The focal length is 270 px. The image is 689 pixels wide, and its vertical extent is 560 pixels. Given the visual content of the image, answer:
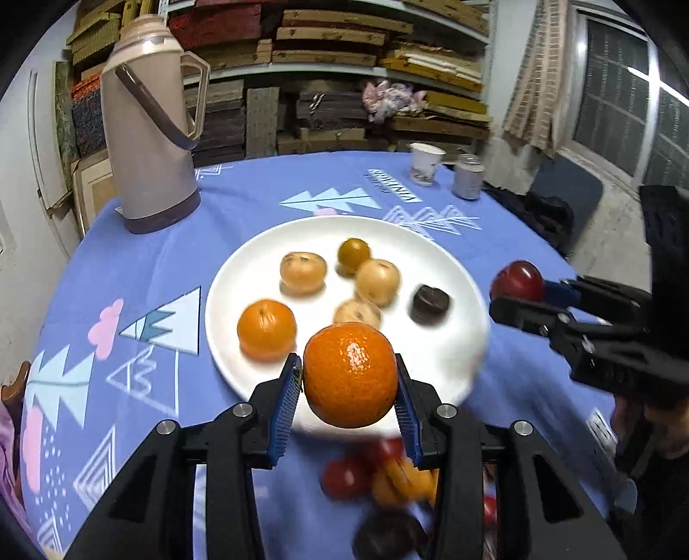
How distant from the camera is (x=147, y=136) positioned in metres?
0.253

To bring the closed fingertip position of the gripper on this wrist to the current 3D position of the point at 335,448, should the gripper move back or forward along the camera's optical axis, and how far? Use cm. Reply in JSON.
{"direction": "forward", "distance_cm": 3.8}

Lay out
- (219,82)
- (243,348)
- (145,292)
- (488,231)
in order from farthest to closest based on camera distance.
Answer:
(219,82), (488,231), (145,292), (243,348)

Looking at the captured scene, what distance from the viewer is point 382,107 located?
111.0cm

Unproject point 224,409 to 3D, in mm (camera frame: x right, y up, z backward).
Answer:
(-95, -91, -179)

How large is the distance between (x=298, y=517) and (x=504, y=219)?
574 millimetres

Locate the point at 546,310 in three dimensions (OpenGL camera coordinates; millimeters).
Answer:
(112, -10, -117)

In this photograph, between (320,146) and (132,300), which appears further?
(320,146)

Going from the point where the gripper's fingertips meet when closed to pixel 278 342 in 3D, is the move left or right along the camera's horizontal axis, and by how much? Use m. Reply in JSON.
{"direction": "left", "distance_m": 0.049}

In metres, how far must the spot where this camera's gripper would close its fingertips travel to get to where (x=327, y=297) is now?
0.138

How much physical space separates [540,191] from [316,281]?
1.490 metres

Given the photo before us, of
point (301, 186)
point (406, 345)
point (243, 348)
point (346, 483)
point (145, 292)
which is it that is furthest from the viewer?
point (301, 186)

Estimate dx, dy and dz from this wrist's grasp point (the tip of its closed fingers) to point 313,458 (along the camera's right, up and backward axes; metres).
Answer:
(-0.023, -0.083, -0.031)

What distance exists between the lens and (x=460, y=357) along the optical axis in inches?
8.33

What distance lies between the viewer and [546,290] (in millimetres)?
147

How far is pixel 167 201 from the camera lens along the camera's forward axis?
342 millimetres

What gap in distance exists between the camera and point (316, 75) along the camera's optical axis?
1024 millimetres

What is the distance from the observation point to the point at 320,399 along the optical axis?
92 mm

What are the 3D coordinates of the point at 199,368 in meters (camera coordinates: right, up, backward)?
(-0.129, -0.066, -0.201)

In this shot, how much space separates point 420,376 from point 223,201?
420 mm

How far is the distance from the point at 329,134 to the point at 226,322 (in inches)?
53.05

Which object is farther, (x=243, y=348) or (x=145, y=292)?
(x=145, y=292)

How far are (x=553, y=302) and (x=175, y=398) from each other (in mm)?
303

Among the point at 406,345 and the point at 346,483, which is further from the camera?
the point at 406,345

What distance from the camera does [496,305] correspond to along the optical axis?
14.2 cm

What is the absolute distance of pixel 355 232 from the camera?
1.064 feet

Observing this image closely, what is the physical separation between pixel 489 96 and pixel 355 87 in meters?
0.926
